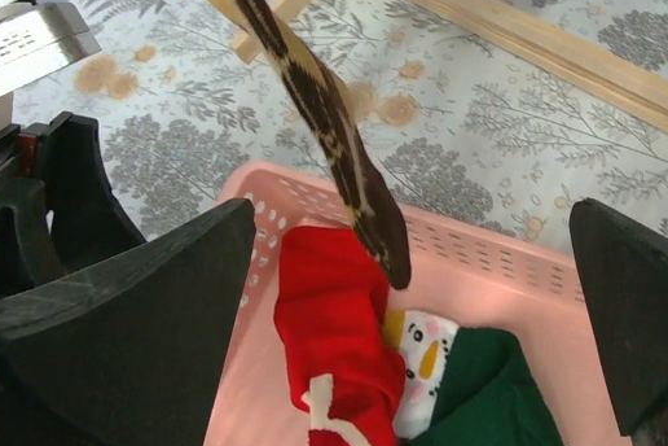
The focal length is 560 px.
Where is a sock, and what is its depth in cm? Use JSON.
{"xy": [346, 371], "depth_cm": 31.9}
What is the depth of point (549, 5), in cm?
46.5
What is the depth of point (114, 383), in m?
0.082
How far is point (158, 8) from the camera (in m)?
0.572
